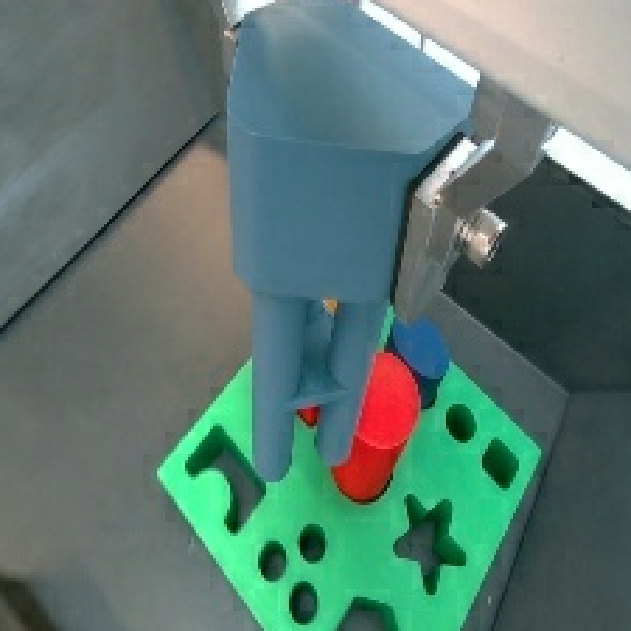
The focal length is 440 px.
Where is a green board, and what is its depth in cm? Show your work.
Position in the image: (309, 556)
Edge pixels: (183, 510), (514, 510)
Size in the image = 514 − 183 = 331 px
Actual size ≈ 26.4 cm
Distance from the camera = focal length × actual size ÷ size in the image = 440 × 26.4 ÷ 331 = 35.1 cm
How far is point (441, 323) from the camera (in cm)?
47.4
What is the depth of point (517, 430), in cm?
37.7
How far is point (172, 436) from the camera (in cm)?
41.4
